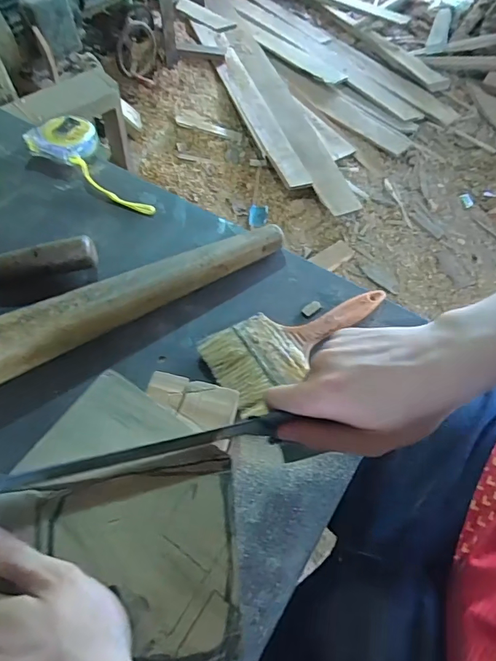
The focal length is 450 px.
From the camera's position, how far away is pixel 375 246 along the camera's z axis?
1559 millimetres

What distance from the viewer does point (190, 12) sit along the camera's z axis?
2002 mm

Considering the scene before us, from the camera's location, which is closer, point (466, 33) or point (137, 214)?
point (137, 214)

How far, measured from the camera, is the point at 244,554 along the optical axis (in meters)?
0.324

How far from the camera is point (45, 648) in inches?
8.47

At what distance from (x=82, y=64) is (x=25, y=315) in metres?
1.236

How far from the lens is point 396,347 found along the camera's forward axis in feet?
0.959

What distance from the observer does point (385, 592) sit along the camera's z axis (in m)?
0.351

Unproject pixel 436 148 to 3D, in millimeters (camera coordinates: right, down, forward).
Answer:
(787, -763, 1872)

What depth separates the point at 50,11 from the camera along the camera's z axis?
115.3 cm

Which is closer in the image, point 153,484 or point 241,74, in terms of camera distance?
point 153,484

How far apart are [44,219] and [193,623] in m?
0.430

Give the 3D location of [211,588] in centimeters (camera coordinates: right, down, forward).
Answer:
(-2.1, 15.2, 26.2)

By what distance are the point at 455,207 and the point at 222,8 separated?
1.735m

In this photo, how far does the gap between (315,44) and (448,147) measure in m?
0.895

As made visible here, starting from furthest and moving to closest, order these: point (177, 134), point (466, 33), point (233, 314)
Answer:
point (466, 33)
point (177, 134)
point (233, 314)

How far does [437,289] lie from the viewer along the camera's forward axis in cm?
145.6

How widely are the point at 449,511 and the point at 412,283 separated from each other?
120.3cm

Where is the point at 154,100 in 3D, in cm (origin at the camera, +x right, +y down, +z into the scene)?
(-38.5, -94.8, 184.1)

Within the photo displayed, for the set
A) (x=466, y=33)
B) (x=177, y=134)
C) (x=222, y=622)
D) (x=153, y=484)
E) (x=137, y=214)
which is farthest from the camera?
(x=466, y=33)

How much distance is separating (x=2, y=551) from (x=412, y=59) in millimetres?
2511

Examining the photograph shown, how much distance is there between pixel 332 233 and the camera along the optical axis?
1591mm

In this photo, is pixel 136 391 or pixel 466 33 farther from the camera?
pixel 466 33
